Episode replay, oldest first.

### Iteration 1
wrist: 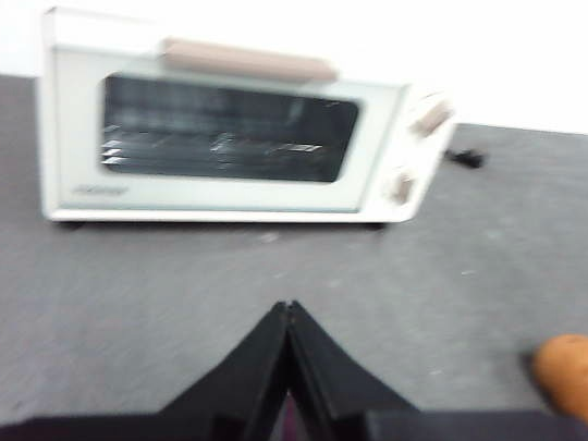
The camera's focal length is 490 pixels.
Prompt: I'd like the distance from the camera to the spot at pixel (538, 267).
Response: 57.8 centimeters.

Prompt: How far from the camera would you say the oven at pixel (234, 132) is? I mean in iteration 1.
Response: 42.9 centimeters.

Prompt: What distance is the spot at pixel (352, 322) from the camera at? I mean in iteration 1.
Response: 43.7 centimeters.


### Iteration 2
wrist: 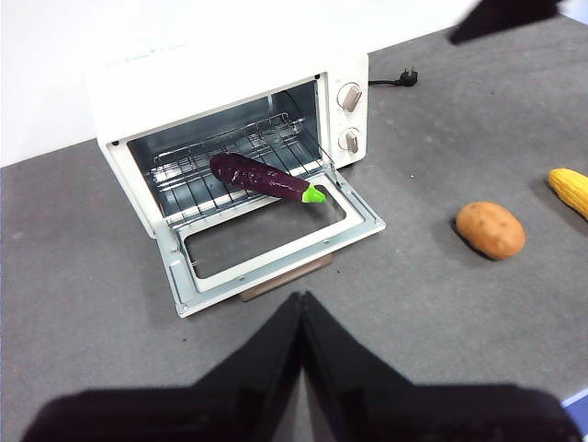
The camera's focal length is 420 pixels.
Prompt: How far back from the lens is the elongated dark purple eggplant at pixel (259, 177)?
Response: 56.6 centimeters.

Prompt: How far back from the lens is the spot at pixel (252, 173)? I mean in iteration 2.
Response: 56.8 centimeters.


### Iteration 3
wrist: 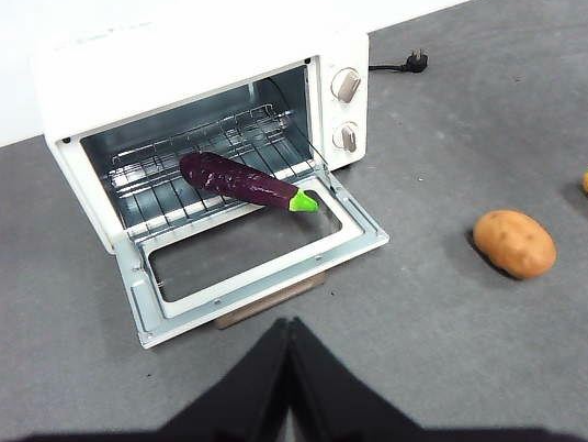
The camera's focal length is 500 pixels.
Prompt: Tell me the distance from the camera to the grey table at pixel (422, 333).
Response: 52.7 centimeters.

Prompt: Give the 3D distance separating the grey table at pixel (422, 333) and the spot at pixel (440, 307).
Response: 3.9 centimeters.

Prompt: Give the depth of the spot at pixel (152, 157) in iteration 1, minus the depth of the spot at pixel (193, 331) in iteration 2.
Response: -11.7 centimeters.

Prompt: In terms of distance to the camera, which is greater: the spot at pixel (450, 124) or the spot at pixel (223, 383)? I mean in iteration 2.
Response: The spot at pixel (450, 124).

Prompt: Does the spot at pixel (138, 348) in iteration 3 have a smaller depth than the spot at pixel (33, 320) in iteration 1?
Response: No.

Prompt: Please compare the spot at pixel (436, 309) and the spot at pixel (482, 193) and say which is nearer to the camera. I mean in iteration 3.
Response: The spot at pixel (436, 309).

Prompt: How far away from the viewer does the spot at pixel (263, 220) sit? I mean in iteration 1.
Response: 48.9 centimeters.

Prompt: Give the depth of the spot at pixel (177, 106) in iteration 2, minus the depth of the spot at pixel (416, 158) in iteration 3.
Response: -20.9 centimeters.

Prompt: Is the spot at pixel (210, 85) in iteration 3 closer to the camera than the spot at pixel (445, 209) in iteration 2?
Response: Yes.

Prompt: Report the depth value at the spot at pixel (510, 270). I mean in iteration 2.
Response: 55.0 centimeters.

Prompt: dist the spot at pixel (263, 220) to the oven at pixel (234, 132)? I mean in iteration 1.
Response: 10.0 centimeters.

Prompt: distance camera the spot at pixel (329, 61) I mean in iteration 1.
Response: 39.7 centimeters.

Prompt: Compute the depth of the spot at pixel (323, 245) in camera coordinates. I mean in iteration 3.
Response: 56.7 centimeters.

